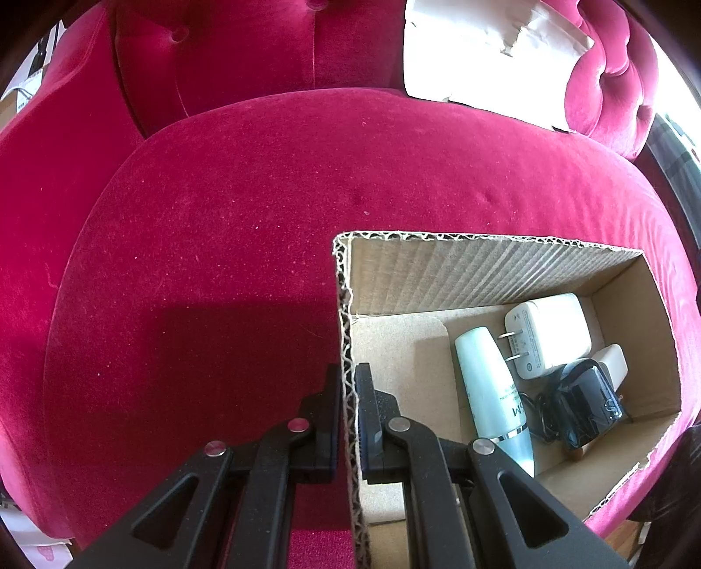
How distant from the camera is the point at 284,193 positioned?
0.570ft

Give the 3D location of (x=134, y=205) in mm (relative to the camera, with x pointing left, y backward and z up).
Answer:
(192, -175, 88)

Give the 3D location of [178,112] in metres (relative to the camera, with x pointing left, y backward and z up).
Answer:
(0.237, -0.252, 0.267)

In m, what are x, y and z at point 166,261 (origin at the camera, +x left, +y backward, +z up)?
(0.122, -0.151, 0.028)

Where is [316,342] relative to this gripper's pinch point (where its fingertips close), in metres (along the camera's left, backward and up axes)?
(0.016, -0.003, 0.015)

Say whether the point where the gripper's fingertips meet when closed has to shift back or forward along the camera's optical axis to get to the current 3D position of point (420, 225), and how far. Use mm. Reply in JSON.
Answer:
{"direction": "forward", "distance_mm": 35}

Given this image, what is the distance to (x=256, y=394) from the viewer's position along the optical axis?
0.122 meters

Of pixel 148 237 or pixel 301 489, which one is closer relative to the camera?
pixel 301 489

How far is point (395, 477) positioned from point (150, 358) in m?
0.143

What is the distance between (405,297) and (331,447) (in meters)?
0.077

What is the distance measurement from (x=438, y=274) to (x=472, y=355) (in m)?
0.044

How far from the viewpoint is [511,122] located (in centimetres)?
23.8

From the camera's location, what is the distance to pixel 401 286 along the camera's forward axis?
0.114 m

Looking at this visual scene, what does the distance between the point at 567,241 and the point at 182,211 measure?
240mm

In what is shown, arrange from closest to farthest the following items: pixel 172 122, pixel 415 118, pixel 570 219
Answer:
pixel 570 219
pixel 415 118
pixel 172 122

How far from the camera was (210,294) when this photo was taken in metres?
0.142

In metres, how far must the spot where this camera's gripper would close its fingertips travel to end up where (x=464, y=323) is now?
0.069

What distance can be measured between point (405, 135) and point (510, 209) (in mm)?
113

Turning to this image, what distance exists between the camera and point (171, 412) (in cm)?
11.4

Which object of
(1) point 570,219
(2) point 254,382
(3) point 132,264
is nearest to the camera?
(2) point 254,382

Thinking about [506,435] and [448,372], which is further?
[448,372]

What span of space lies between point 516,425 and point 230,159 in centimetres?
26.9

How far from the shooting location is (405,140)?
202 millimetres

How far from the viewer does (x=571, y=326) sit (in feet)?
0.371

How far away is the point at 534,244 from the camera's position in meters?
0.089

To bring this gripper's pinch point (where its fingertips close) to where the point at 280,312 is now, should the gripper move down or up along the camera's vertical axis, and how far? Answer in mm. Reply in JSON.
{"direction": "up", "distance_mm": 30}

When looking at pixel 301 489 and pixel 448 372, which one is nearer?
pixel 301 489
